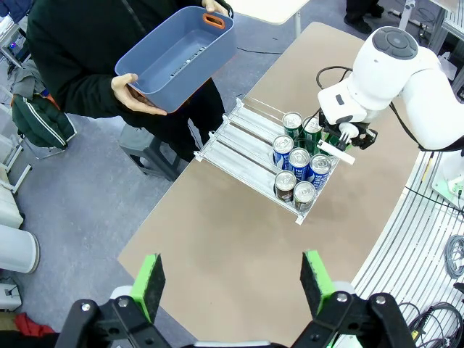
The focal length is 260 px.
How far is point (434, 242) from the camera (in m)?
0.691
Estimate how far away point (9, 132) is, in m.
2.413
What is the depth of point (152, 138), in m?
1.472
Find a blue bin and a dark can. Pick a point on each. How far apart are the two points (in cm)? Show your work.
Blue bin: pixel (175, 59), depth ≈ 65.4 cm
Dark can: pixel (286, 180), depth ≈ 61.1 cm
Offset across the image ≈ 43.6 cm
Depth offset = 65.4 - 61.1 = 4.3 cm
Distance = sqrt(offset across the image^2 + depth offset^2) = sqrt(43.6^2 + 4.3^2) = 43.8 cm
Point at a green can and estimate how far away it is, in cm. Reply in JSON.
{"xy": [312, 130], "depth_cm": 62.0}
